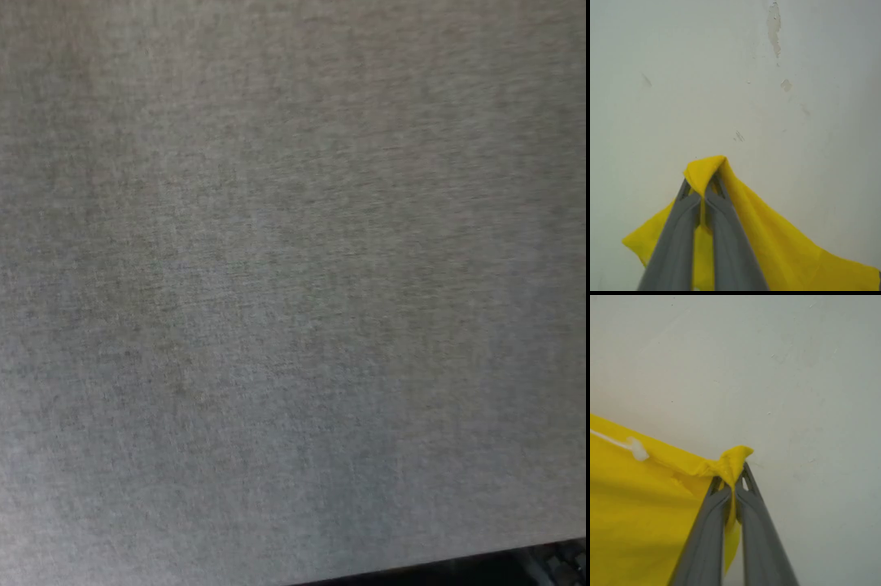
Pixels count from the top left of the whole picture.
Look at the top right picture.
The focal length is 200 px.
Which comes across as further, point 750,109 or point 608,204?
point 750,109

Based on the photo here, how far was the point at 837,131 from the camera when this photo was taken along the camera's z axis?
0.313 metres

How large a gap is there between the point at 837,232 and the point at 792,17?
331 mm

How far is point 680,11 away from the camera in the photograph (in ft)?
0.864

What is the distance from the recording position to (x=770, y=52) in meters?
0.292

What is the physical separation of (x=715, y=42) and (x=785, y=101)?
123 millimetres

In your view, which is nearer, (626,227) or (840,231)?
(626,227)

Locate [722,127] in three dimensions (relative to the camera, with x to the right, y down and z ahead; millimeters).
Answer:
(-16, -22, 242)

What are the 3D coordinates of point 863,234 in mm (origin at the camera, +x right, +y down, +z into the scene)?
(191, 133, 323)

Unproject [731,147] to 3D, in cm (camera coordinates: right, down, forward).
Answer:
(-0.6, 0.2, 24.6)

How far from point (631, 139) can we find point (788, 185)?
0.667 ft

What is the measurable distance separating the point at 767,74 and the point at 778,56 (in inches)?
1.65

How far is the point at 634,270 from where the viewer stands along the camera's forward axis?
198mm

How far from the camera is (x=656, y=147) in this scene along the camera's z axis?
8.31 inches

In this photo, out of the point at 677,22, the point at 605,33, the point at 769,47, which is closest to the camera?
the point at 605,33

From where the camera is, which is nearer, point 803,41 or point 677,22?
point 677,22

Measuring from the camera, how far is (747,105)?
0.258 meters

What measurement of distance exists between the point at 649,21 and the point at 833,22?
0.299 metres

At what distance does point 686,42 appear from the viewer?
0.240 metres

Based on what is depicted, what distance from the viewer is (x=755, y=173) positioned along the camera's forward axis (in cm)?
25.6

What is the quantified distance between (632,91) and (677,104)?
5.1 centimetres

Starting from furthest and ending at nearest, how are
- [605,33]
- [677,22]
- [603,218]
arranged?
1. [677,22]
2. [605,33]
3. [603,218]

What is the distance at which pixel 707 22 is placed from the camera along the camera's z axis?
0.913 feet
